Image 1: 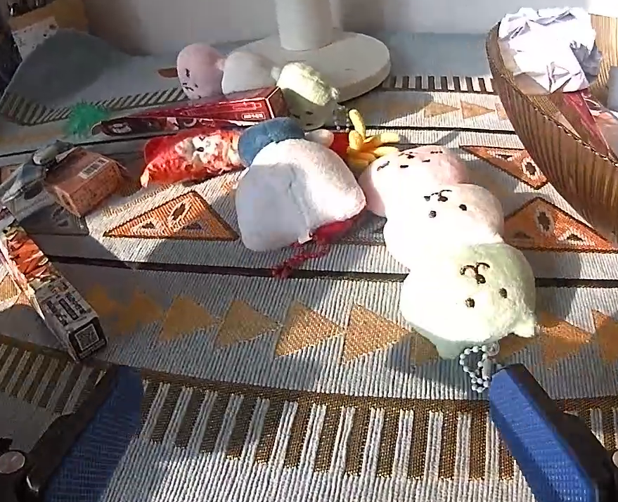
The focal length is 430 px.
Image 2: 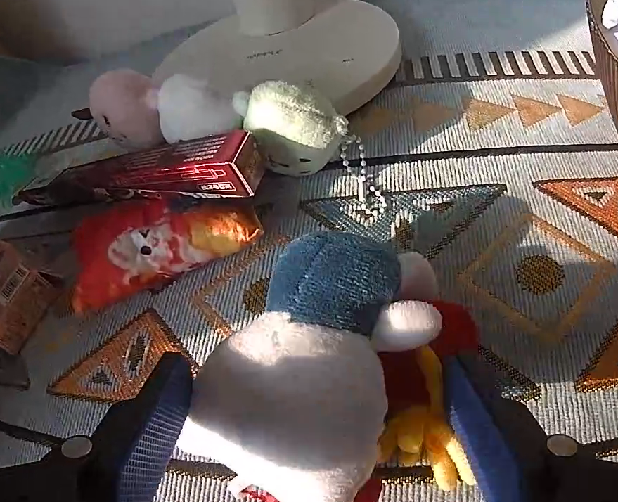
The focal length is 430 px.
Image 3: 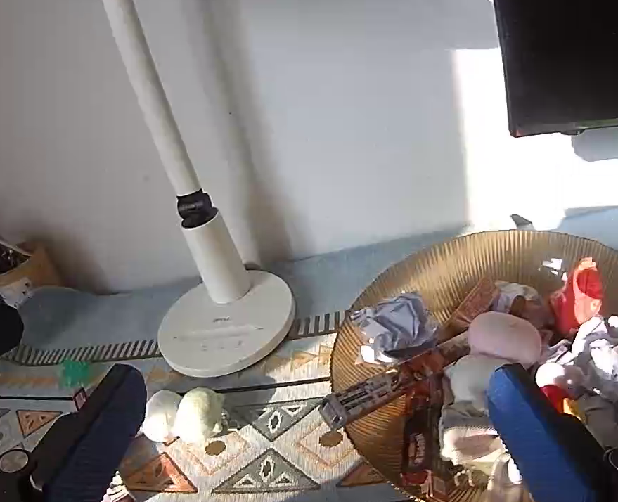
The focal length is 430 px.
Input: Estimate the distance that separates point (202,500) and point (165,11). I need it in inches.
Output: 17.9 inches
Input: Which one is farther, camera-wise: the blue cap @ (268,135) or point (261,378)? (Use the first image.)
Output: the blue cap @ (268,135)
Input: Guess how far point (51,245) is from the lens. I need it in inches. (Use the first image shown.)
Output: 9.3 inches
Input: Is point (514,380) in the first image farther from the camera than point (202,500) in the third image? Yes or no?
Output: no
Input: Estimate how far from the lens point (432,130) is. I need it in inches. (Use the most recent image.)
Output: 17.2 inches
